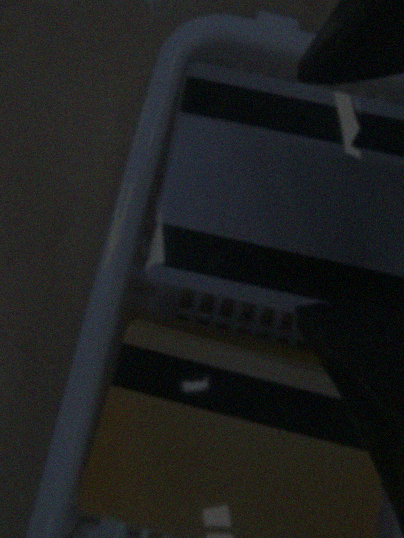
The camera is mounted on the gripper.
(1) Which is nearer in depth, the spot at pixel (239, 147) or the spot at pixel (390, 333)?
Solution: spot at pixel (390, 333)
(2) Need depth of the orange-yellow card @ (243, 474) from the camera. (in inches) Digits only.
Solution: 6.7
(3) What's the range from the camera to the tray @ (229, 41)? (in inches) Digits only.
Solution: 7.0
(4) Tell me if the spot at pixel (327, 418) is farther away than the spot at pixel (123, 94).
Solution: no
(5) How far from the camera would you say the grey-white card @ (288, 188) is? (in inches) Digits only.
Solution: 7.1
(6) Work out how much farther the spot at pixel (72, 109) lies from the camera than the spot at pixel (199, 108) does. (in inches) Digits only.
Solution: 1.3
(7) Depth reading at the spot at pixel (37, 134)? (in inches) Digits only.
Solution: 8.3
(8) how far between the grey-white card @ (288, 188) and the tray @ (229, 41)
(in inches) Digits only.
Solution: 2.1
